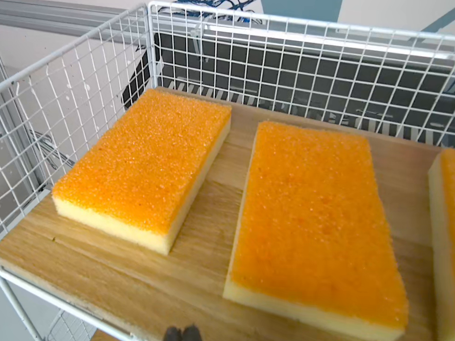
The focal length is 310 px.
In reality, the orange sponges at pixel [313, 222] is 68 millimetres wide.
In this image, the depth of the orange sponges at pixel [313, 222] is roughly 150 millimetres.
